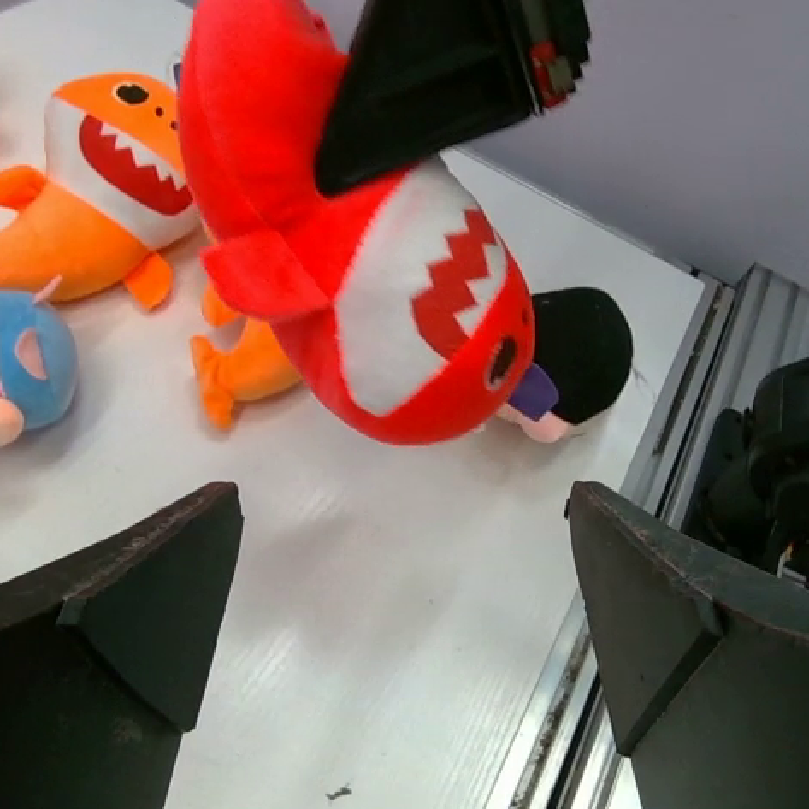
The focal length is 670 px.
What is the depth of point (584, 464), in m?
0.490
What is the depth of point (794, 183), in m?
0.590
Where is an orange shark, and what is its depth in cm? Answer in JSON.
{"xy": [96, 218], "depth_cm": 43.9}
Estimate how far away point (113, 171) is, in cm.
43.6
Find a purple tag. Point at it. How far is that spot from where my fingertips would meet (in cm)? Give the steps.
Where the fingertips would meet: pixel (404, 493), depth ≈ 14.9 cm
Purple tag: pixel (534, 397), depth ≈ 32.0 cm
Forward = object depth − fingertip depth = 32.0 − 14.9 = 17.1 cm
Right of the fingertips ≈ 5.5 cm
Down from the fingertips ≈ -2.7 cm
Straight-line distance = √(forward² + right² + down²) = √(17.1² + 5.5² + (-2.7)²) = 18.2 cm
